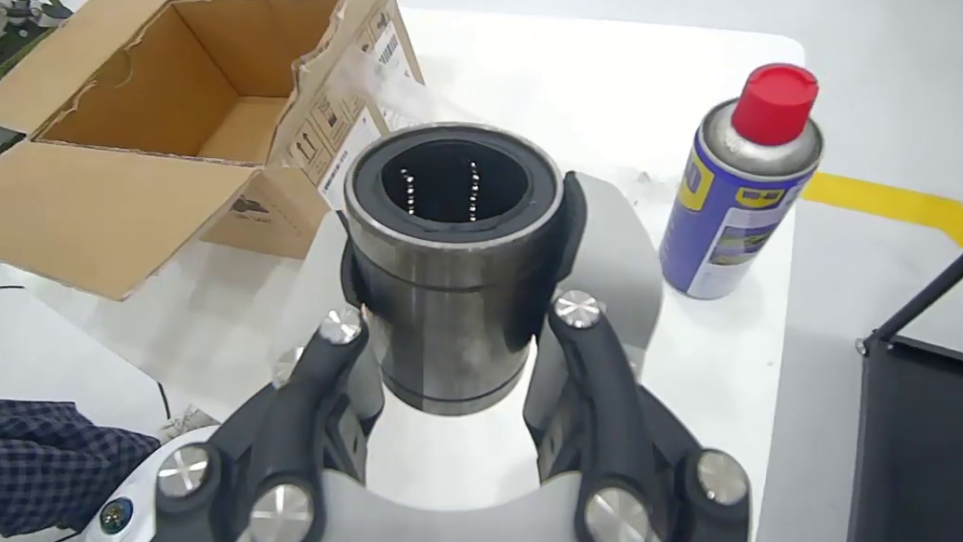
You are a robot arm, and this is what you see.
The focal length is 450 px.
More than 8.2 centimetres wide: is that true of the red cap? No
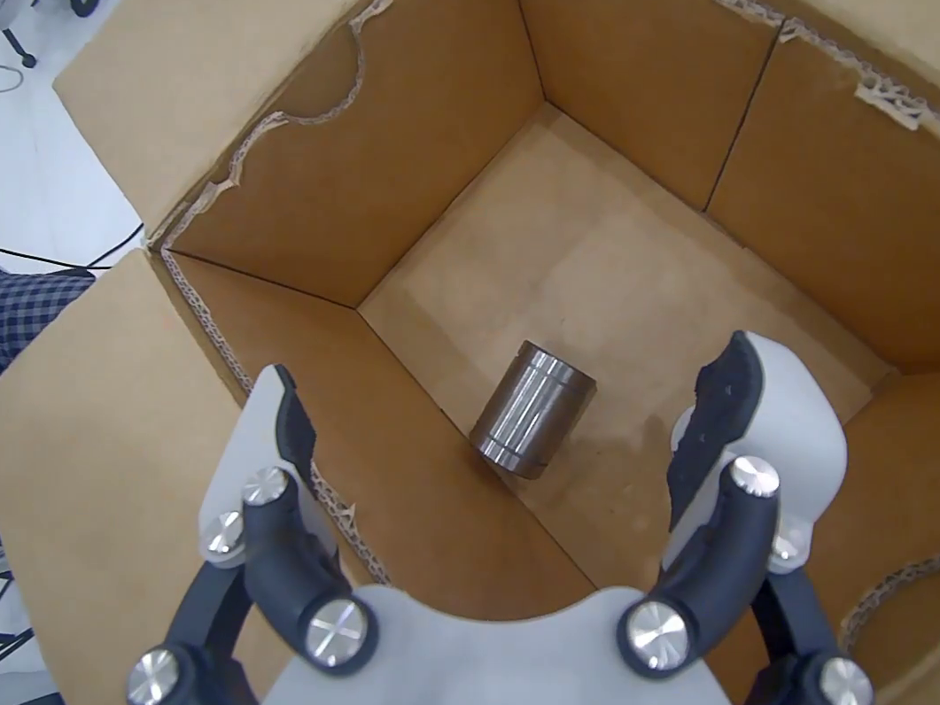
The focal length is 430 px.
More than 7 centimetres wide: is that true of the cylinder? No
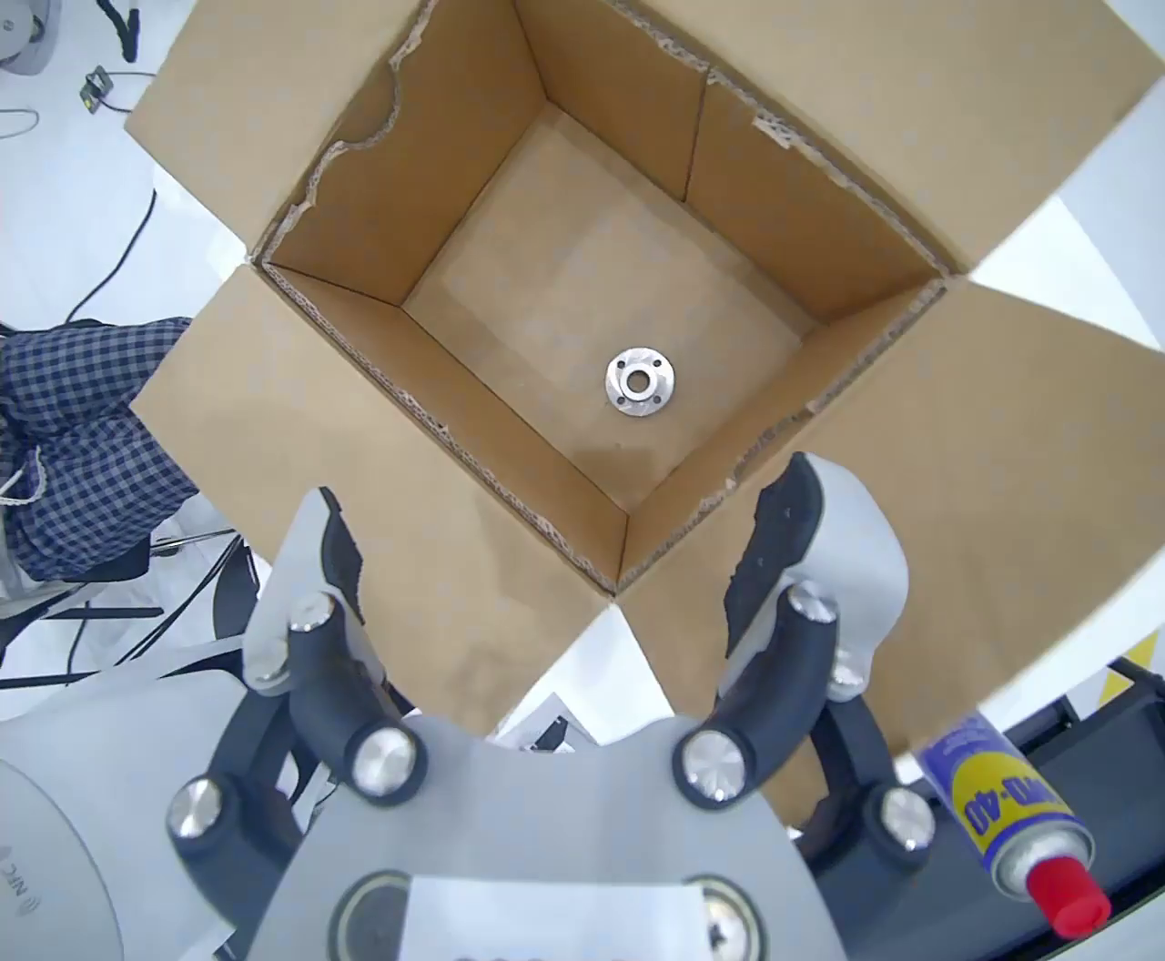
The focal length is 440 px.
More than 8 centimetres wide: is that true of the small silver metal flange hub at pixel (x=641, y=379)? No
